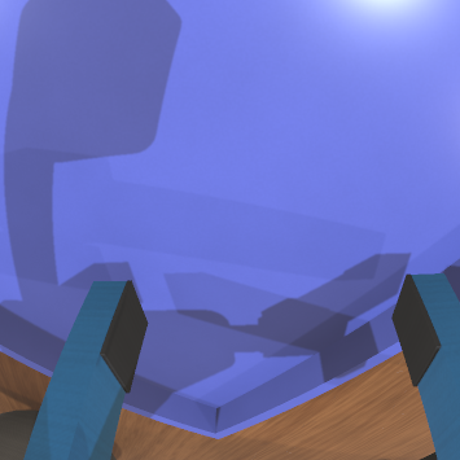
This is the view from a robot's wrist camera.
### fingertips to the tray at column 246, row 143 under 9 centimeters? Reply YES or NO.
YES

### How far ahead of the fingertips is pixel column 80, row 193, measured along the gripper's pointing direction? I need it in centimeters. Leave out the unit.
1.1

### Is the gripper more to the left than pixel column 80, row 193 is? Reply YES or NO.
NO

